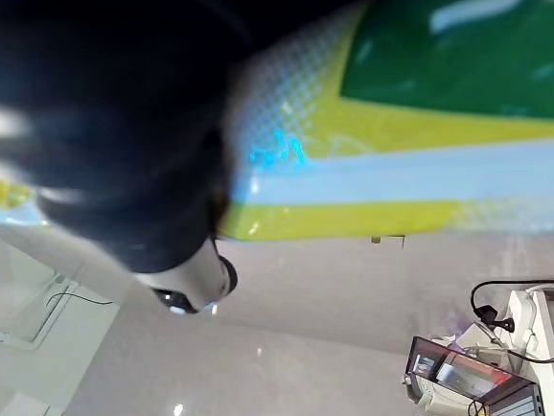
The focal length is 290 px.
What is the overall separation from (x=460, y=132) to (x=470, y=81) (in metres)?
0.011

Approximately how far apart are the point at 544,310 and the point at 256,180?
805mm

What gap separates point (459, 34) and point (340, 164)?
0.121ft

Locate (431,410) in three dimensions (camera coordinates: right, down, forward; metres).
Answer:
(0.511, 0.669, 0.941)

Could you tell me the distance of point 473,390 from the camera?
2.531 feet

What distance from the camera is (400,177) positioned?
0.078 metres

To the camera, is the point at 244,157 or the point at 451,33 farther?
the point at 244,157

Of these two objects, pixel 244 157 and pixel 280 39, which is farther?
pixel 244 157

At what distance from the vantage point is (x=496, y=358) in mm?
716

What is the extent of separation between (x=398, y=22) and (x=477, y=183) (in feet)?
0.141

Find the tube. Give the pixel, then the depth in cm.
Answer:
(404, 156), 7.5 cm

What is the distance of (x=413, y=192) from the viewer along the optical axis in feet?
0.257

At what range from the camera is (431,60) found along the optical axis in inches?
2.54

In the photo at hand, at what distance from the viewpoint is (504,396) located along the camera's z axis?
705 mm

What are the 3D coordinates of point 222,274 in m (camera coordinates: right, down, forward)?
(-0.022, 0.026, 0.114)

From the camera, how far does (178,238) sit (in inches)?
3.30

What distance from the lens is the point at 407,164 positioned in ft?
0.248

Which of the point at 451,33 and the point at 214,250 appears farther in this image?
the point at 214,250
